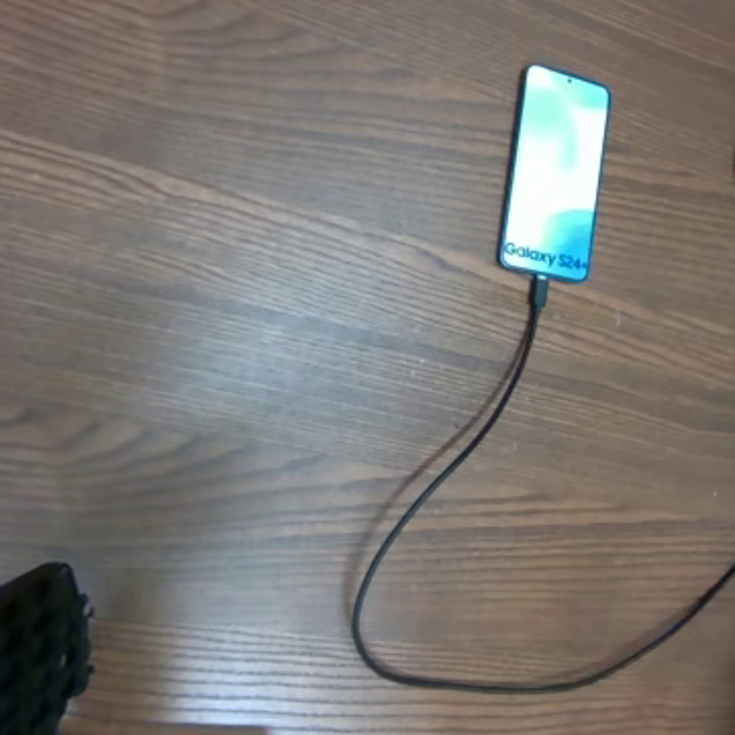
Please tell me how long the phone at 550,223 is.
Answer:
Approximately 6.1 inches
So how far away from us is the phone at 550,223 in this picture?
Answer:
Approximately 19.6 inches
